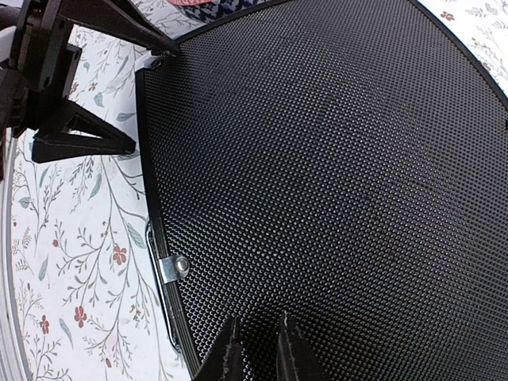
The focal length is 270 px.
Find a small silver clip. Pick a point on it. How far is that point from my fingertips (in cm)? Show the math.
Where the fingertips would meet: pixel (258, 326), depth ~ 9.3 cm
Small silver clip: pixel (175, 267), depth ~ 11.0 cm
Forward = object depth - fingertip depth = 11.0 - 9.3 = 1.7 cm
Right of the fingertips ~ -3.6 cm
Down from the fingertips ~ -1.8 cm
Distance = sqrt(forward**2 + right**2 + down**2) = sqrt(1.7**2 + (-3.6)**2 + (-1.8)**2) = 4.4 cm
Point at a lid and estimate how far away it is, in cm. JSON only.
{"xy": [333, 159], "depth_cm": 11.0}
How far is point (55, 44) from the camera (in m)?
0.11
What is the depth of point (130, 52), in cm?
27.4
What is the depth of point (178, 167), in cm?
12.7
